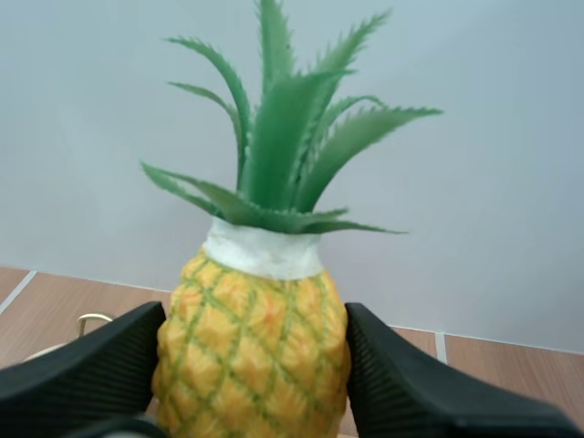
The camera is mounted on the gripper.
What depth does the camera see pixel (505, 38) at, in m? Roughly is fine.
0.22 metres
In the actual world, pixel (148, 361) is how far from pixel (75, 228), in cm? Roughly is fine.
40 centimetres
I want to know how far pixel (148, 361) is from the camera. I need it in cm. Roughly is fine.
10 centimetres
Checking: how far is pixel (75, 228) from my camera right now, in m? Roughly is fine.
0.44 metres
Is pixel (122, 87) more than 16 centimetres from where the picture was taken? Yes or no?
yes
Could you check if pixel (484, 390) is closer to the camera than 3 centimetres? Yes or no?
no
